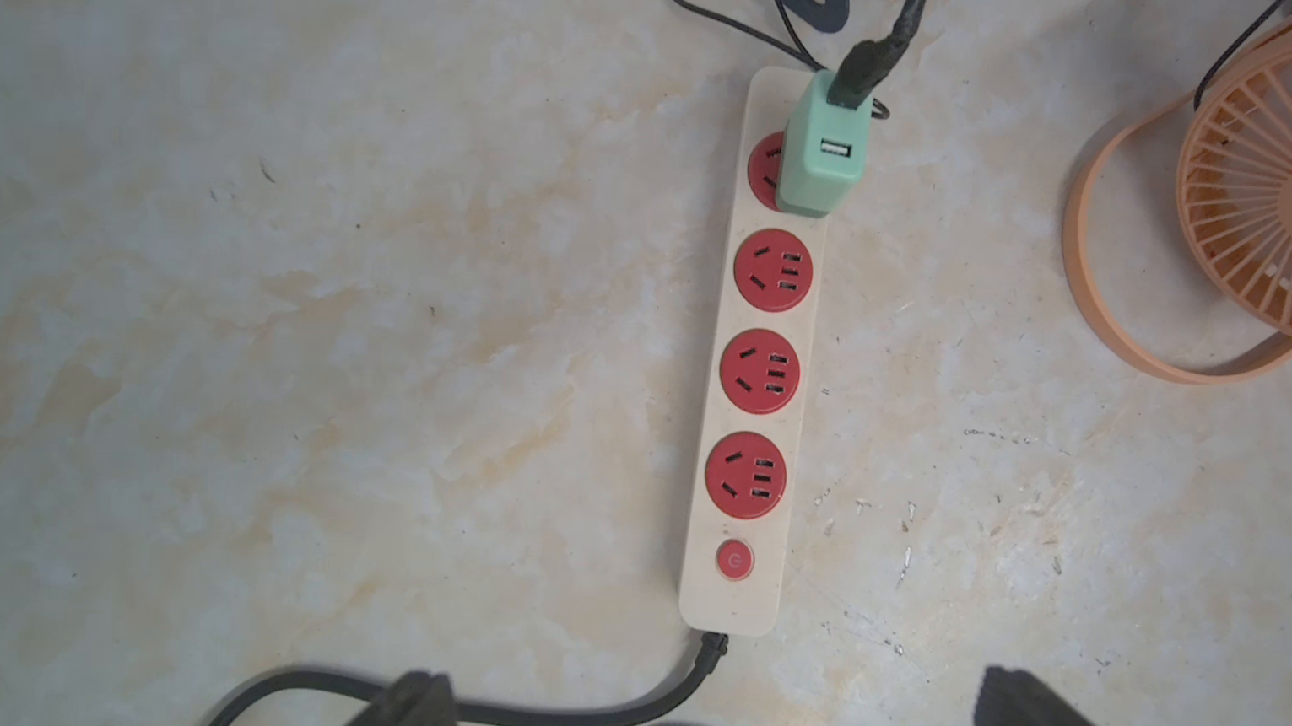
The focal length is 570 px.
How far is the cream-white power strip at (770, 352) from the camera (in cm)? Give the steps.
Actual span ~ 4.5 cm
Edges: (712, 345), (809, 358)
Apparent span = sqrt((809 - 712)**2 + (358 - 345)**2) = 98 px
Distance from the camera = focal length * actual span / apparent span = 570 * 4.5 / 98 = 26.2 cm
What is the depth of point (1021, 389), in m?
0.291
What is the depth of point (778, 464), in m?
0.255
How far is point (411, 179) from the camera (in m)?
0.287
